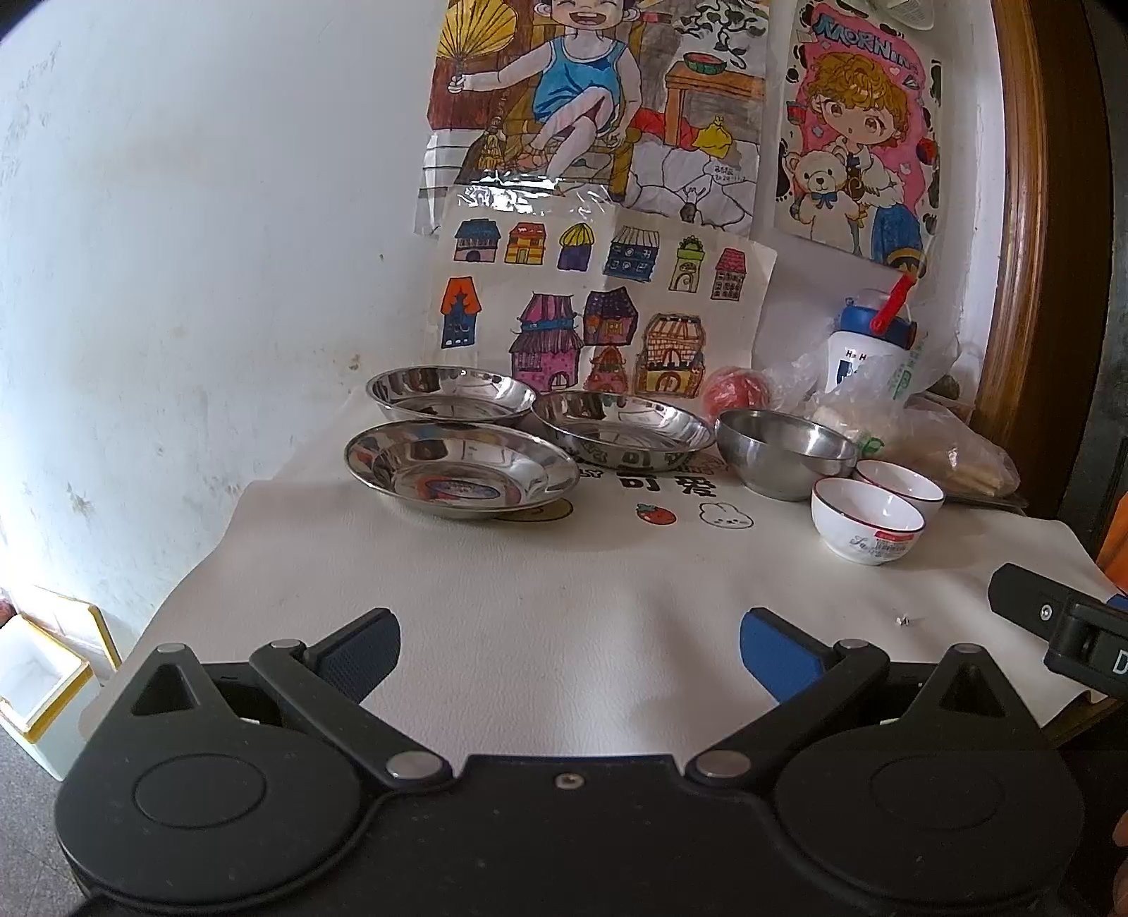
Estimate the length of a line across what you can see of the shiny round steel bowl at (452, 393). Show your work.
Physical size ≈ 15.5 cm
Edge pixels: (366, 389), (535, 399)
Apparent size = √((535 − 366)² + (399 − 389)²) = 169 px
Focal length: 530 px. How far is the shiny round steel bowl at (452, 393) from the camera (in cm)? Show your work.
Depth = focal length × physical size / apparent size = 530 × 15.5 / 169 = 48.6 cm
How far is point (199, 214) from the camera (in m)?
0.456
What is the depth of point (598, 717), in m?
0.181
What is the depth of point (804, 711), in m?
0.070
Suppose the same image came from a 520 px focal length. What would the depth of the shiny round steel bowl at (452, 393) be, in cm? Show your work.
Depth = focal length × physical size / apparent size = 520 × 15.5 / 169 = 47.7 cm
